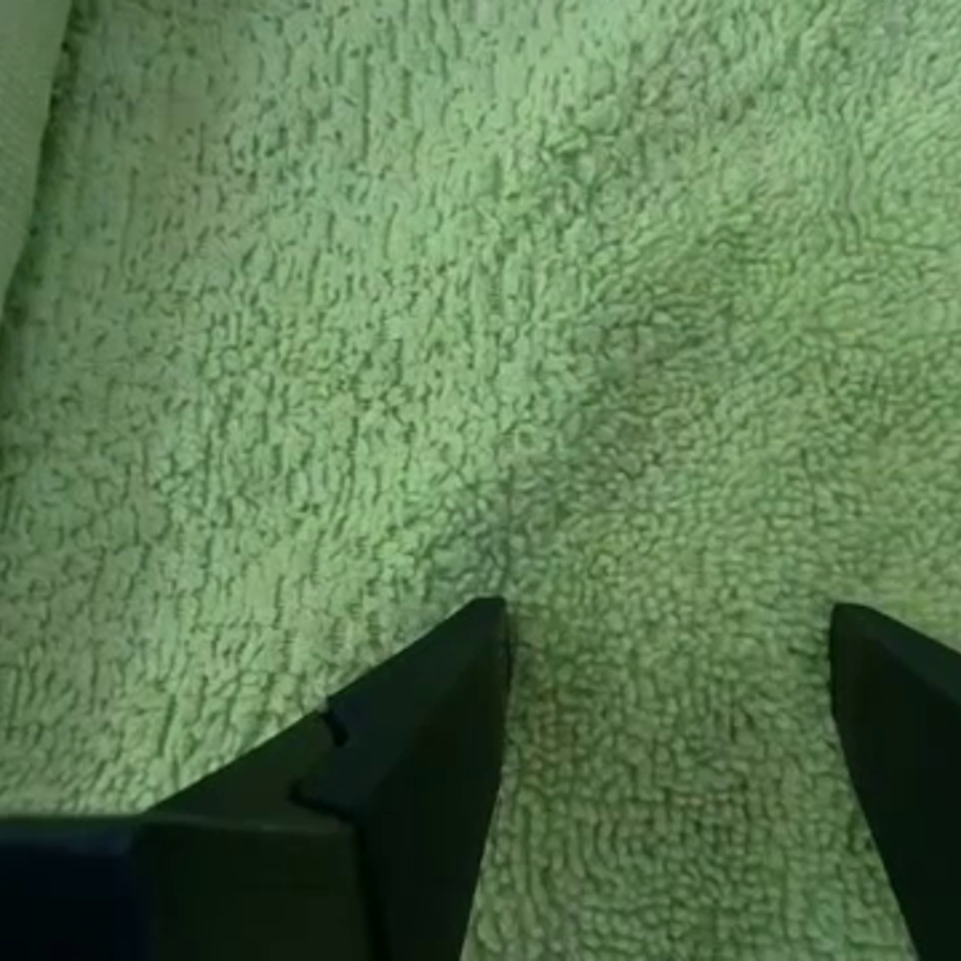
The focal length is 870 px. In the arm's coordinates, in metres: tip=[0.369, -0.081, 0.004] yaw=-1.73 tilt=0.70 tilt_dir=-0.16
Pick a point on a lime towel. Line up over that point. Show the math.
Lime towel: at (663, 535)
Going straight down, the gripper lands at: (671, 640)
Error right in the image ~ -0.001 m
Error up in the image ~ 0.013 m
Image right, in the arm's axes = (cos(yaw), sin(yaw)) = (cos(-1.73), sin(-1.73)) = (-0.159, -0.987)
Image up, in the arm's axes = (-sin(yaw), cos(yaw)) = (0.987, -0.159)
Move = error right * image right + error up * image up = -0.001 * (-0.159, -0.987) + 0.013 * (0.987, -0.159) = (0.013, -0.001) m
Goal = tip + move = (0.369, -0.081) + (0.013, -0.001) = (0.382, -0.082) m
Length of the move = sqrt(0.013**2 + (-0.001)**2) = 0.013 m
Lined up to begin with (within 0.02 m)? 0.013 < 0.02, so yes
